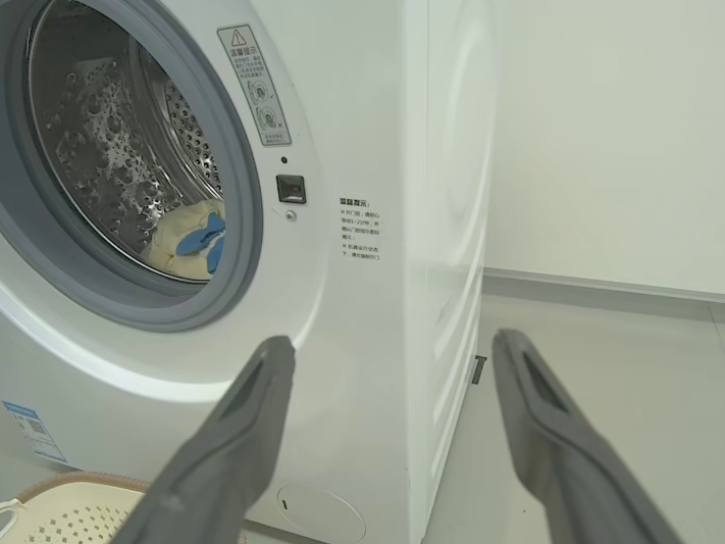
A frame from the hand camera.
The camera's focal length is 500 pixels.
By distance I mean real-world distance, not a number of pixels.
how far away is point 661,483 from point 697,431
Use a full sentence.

The straight-line distance between point 697,431 and point 661,483 is 5.6 in.

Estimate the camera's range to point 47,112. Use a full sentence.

Seen from the camera, point 47,112 lies at a depth of 22.3 in.

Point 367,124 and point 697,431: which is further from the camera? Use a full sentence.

Comparing point 367,124 with point 697,431, the object at greater depth is point 697,431.

